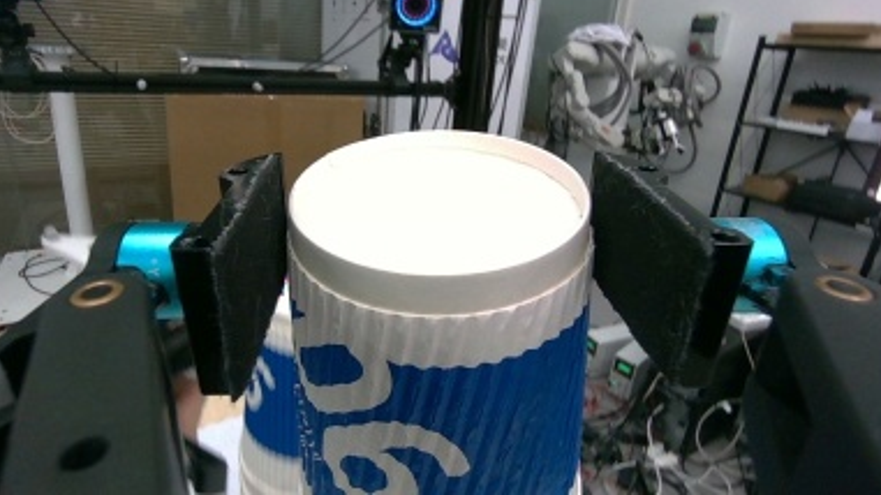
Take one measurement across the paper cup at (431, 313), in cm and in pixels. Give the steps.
Actual size ≈ 5.2 cm
Edges: (294, 313), (586, 313)
Size in pixels = 586 - 294 = 292 px
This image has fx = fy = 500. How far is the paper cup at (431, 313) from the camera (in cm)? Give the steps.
Distance = focal length × actual size / size in pixels = 500 × 5.2 / 292 = 8.9 cm
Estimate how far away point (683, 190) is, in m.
3.26
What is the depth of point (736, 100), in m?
2.93
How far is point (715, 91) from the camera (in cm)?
300.8
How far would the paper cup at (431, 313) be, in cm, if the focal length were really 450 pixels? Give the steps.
Distance = focal length × actual size / size in pixels = 450 × 5.2 / 292 = 8.0 cm
